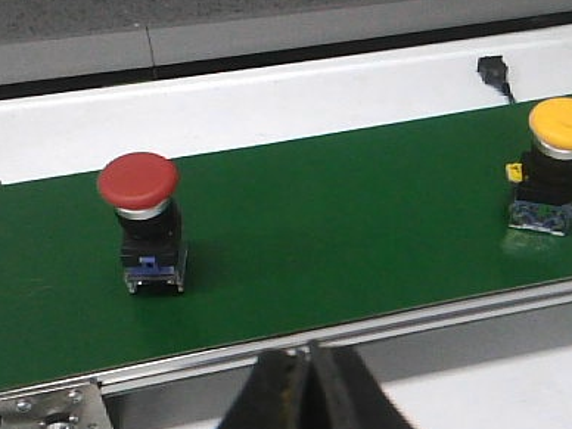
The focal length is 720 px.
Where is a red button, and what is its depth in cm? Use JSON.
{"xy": [136, 180], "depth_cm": 33.3}
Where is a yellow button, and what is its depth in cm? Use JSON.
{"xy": [565, 123], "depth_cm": 37.1}
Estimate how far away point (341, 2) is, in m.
0.613
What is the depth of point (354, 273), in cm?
40.1
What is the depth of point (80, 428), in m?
0.385
